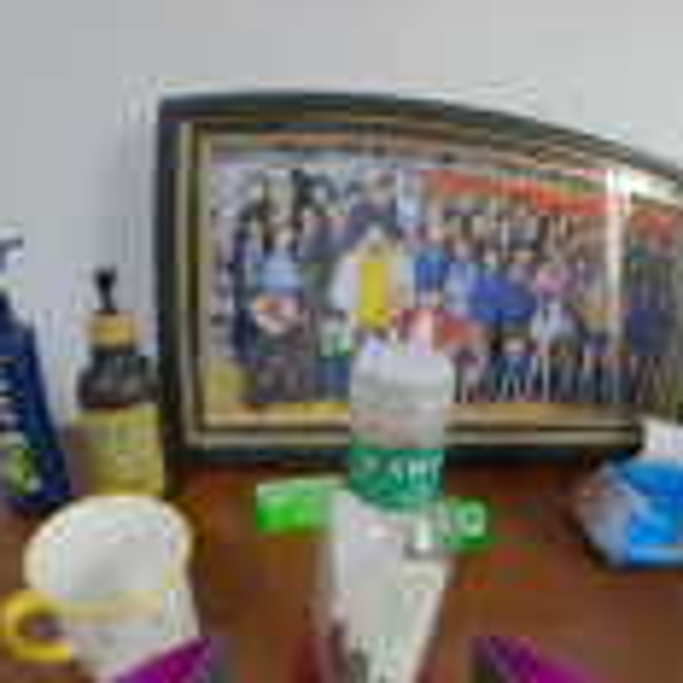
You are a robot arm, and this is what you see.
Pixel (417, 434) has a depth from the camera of 17.5 centimeters.
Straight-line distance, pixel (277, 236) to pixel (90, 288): 21.2 centimeters.
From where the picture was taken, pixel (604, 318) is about 47.8 centimeters away.
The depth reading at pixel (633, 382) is 49.5 centimeters.
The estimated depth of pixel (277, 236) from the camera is 44.1 centimeters.
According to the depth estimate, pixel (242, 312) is 44.8 centimeters from the camera.
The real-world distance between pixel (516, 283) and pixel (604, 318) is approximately 10.8 centimeters.
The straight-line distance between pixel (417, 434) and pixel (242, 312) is 30.1 centimeters.
